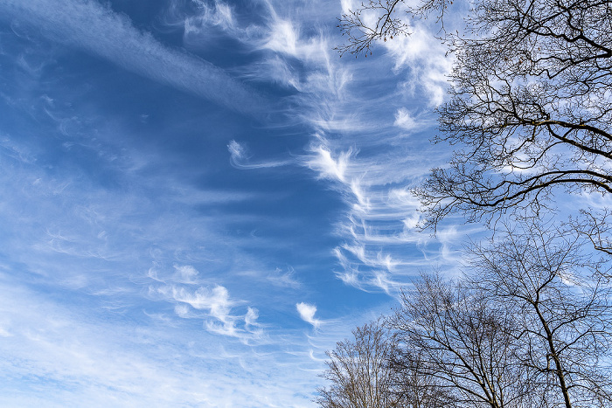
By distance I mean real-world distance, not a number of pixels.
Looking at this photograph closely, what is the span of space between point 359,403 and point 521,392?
57.4ft

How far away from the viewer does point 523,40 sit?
6652mm

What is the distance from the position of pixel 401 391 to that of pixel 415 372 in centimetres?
163

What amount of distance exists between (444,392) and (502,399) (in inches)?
75.6

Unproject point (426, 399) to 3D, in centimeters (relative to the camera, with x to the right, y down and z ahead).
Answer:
(462, 752, 1491)

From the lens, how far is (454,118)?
7.51 m

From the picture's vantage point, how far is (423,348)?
15.5 m

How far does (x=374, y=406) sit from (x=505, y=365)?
14639mm

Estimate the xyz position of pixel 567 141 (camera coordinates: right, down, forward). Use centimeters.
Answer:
(487, -116, 722)

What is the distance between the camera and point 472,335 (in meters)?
14.9

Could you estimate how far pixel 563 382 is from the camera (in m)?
9.95

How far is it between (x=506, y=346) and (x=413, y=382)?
14.5 feet

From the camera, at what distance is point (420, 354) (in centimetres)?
1542

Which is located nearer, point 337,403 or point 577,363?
point 577,363

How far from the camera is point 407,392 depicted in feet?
54.1

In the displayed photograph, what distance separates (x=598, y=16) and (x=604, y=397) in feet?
27.3

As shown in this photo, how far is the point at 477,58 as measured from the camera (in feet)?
22.4

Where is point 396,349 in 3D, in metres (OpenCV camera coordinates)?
(3.85, 6.21, 16.50)

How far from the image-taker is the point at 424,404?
47.6 ft
